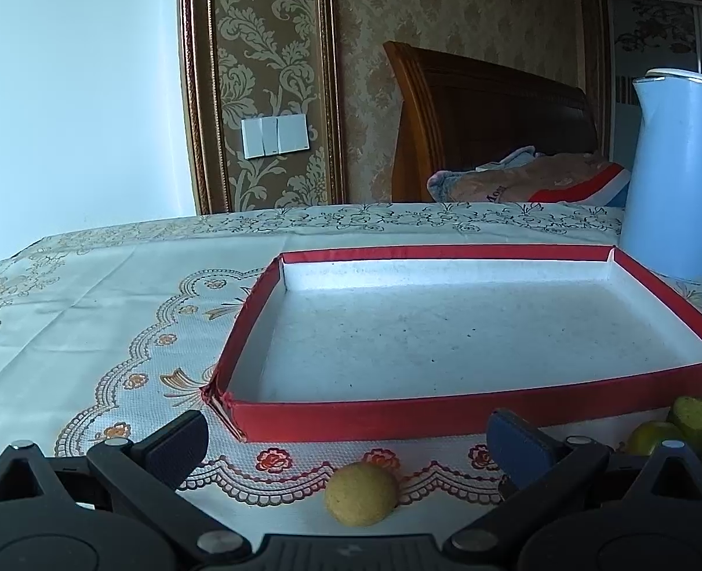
Is point x=54, y=158 at a shallower depth than the worktop @ x=64, y=318?
a: Yes b: No
b

What's the camera's distance to the patterned tablecloth @ x=139, y=295?
a: 39cm b: 58cm
a

how far is the worktop @ x=64, y=318 from point x=323, y=356 in real life
a: 27cm b: 17cm c: 11cm d: 43cm
a

I need to know: is point x=601, y=321 nearer the camera than the red tray @ x=469, y=414 is?
a: Yes b: No
b

How far is point x=63, y=284 from where the picture was taken?
a: 21cm b: 43cm
b

Is the separation between point x=323, y=356 and the camera under 50cm?
a: No b: Yes
b

Give the 3D distance separating the red tray @ x=469, y=414 and point x=497, y=268.
a: 20cm b: 28cm c: 39cm d: 55cm
a

